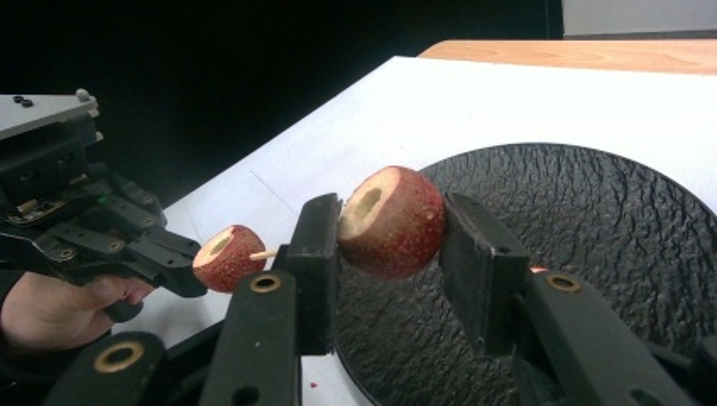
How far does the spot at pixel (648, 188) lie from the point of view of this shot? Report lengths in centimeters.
~20.5 cm
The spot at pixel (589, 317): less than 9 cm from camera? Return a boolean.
true
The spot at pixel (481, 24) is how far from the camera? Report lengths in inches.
~41.8 in
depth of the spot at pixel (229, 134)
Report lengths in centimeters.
~70.7 cm
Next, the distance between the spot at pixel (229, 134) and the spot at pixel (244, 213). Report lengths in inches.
~14.0 in
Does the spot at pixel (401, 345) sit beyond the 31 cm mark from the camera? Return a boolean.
false
